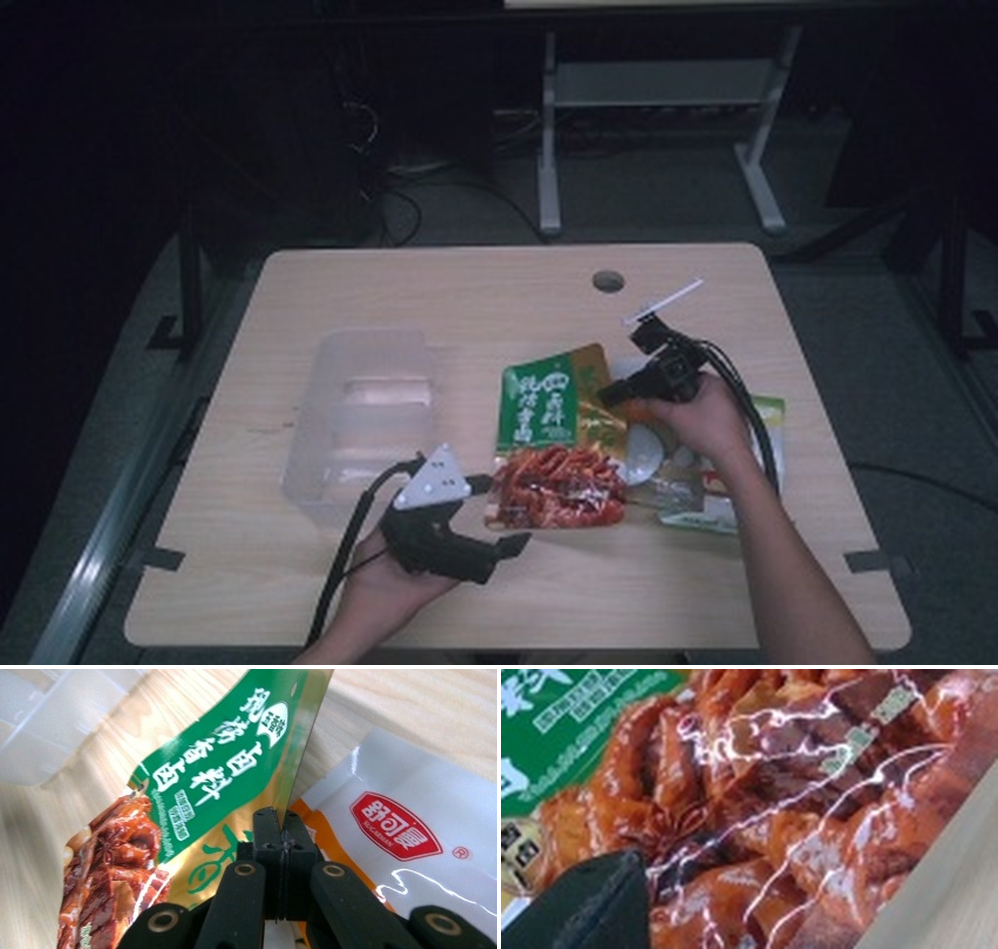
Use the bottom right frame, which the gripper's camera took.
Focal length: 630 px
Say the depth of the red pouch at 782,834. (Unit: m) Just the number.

0.178

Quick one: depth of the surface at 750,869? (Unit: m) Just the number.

0.175

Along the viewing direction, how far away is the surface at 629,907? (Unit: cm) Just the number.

9.1

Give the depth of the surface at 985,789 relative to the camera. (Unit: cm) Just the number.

23.0

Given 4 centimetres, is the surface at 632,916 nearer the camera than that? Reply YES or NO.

NO

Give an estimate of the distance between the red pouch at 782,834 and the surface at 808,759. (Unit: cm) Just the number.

2.5

